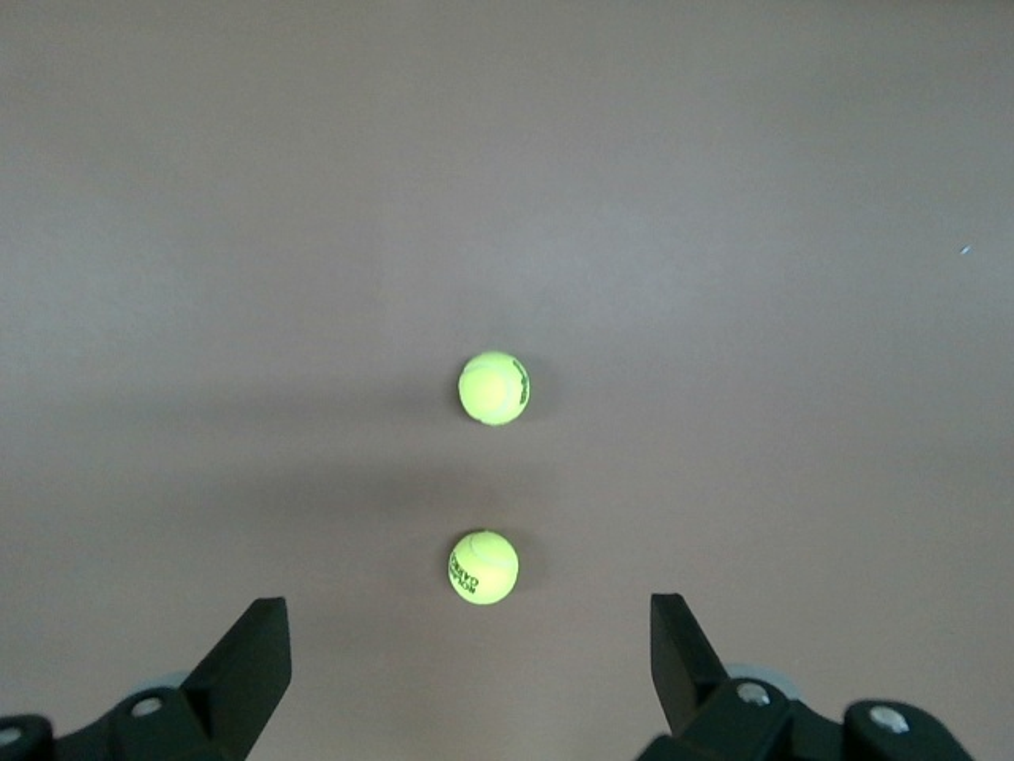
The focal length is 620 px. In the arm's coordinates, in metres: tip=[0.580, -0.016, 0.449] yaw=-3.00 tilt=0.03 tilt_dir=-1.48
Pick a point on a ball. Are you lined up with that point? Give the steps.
Ball: at (484, 558)
Where the gripper would land: (494, 412)
Gap right in the picture ≈ -0.013 m
Gap up in the picture ≈ -0.140 m
Picture right, in the arm's axes = (cos(yaw), sin(yaw)) = (cos(-3.00), sin(-3.00)) = (-0.990, -0.141)
Picture up, in the arm's axes = (-sin(yaw), cos(yaw)) = (0.141, -0.990)
Move = gap right × picture right + gap up × picture up = -0.013 × (-0.990, -0.141) + (-0.140) × (0.141, -0.990) = (-0.007, 0.140) m
Goal = tip + move = (0.580, -0.016) + (-0.007, 0.140) = (0.573, 0.124) m
Distance to move = √((-0.007)² + 0.140²) = 0.140 m
Lined up (within 0.02 m)? 0.140 ≥ 0.02, so no
